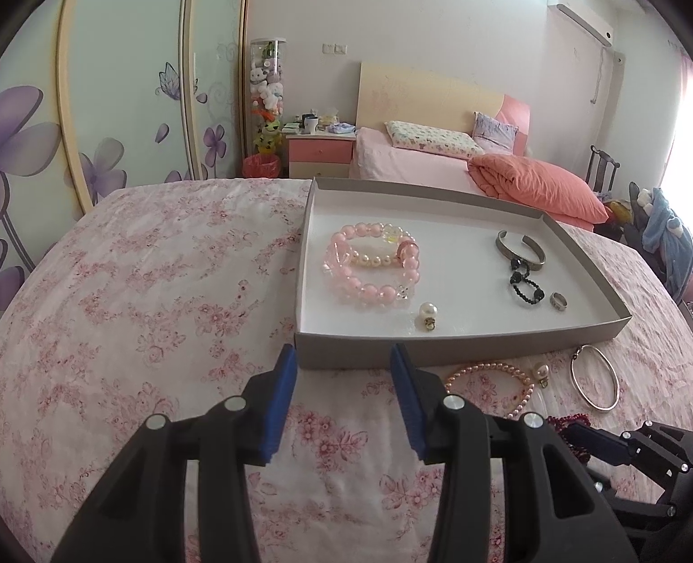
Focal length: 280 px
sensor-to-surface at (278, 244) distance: 24.6cm
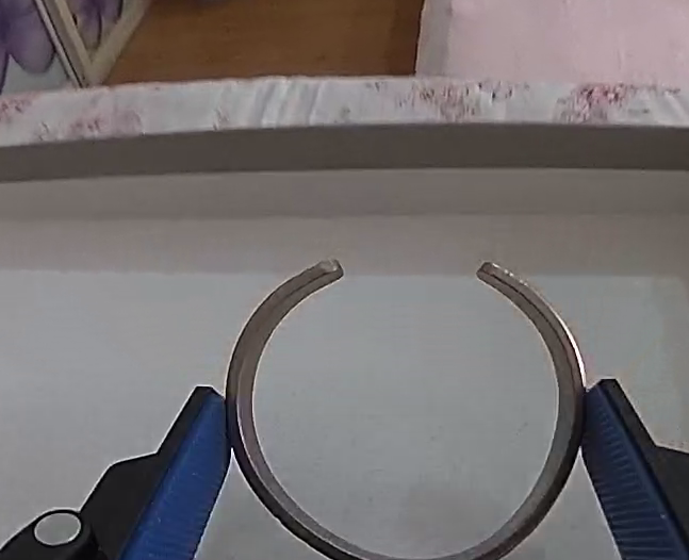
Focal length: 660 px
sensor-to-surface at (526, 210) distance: 17.9cm
